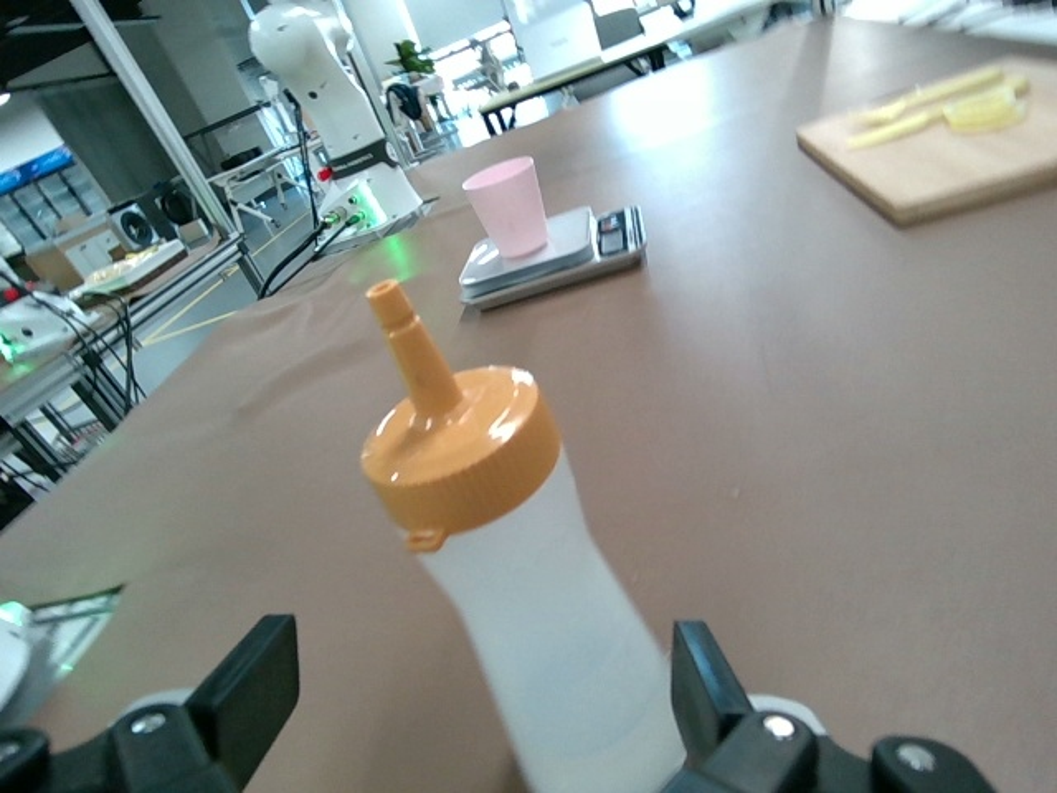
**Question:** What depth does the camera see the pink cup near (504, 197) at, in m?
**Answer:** Estimated at 0.627 meters.

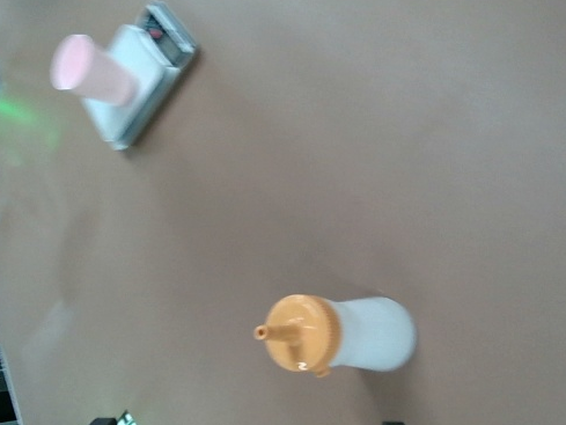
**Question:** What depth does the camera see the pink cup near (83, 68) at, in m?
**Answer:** Estimated at 0.585 meters.

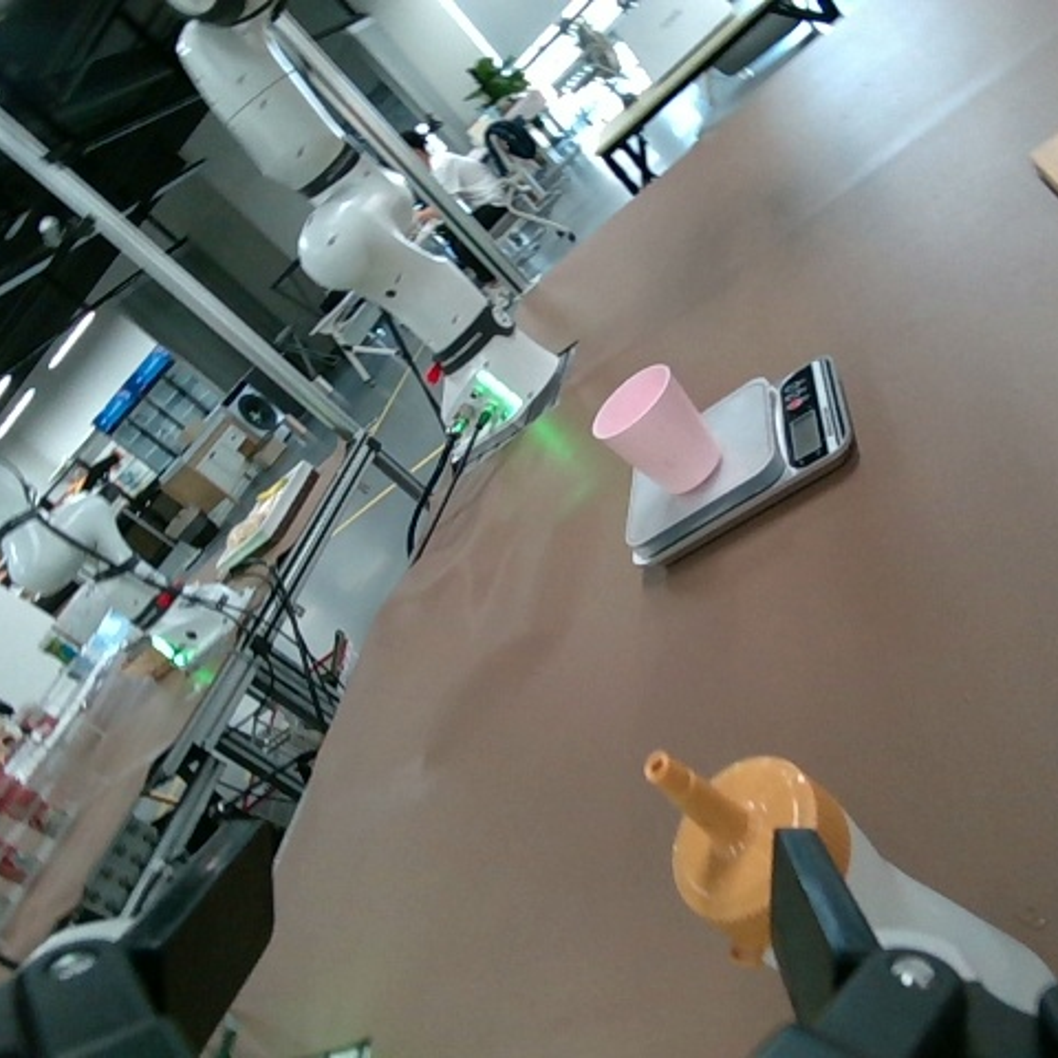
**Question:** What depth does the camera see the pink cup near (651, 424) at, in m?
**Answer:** Estimated at 0.635 meters.

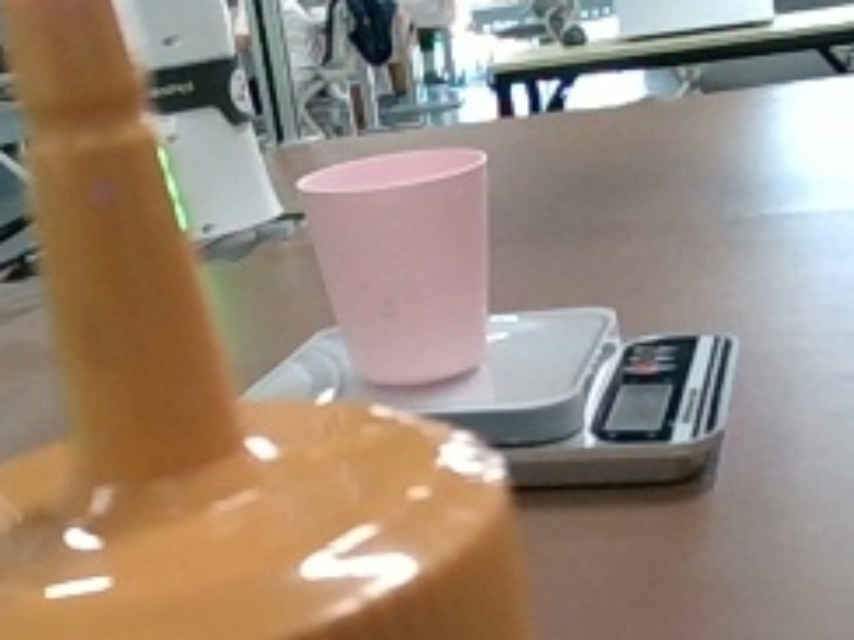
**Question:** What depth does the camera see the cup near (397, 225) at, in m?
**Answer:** Estimated at 0.514 meters.

